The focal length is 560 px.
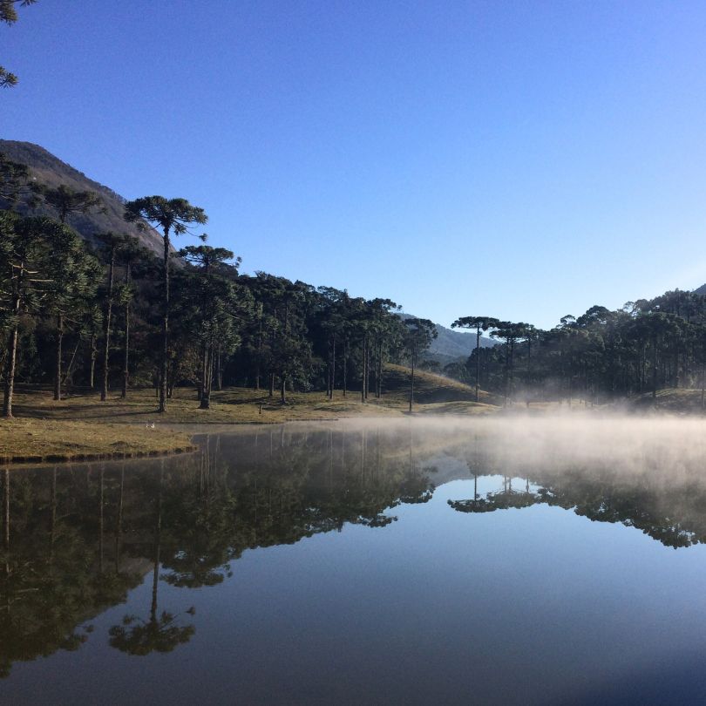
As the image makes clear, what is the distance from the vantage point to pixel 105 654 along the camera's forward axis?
336 inches

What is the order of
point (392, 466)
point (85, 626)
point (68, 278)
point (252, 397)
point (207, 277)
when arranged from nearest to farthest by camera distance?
point (85, 626) < point (392, 466) < point (68, 278) < point (207, 277) < point (252, 397)

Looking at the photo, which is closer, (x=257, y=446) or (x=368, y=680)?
(x=368, y=680)

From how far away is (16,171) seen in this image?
44500mm

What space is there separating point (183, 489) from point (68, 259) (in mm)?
24221

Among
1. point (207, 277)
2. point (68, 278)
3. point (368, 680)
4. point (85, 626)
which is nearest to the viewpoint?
point (368, 680)

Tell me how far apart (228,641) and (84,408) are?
4682 centimetres

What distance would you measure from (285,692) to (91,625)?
13.6 feet

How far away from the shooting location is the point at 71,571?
11969mm

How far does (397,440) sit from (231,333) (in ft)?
88.2

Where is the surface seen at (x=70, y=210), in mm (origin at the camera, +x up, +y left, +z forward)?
(13960, 27707, 54844)

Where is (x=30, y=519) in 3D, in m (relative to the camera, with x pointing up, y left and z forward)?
(-4.77, 9.20, 15.98)

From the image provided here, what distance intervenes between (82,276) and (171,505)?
2470 centimetres

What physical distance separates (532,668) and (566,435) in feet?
159

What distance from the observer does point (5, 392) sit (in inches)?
1570

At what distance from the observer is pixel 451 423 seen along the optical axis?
74250mm

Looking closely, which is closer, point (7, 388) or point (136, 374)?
point (7, 388)

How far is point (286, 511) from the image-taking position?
18.7 metres

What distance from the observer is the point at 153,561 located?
42.7 ft

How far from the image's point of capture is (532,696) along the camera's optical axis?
24.7ft

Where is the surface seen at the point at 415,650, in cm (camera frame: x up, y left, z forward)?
(-470, -98, 884)

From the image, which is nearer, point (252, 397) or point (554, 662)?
point (554, 662)

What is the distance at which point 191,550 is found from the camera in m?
13.9
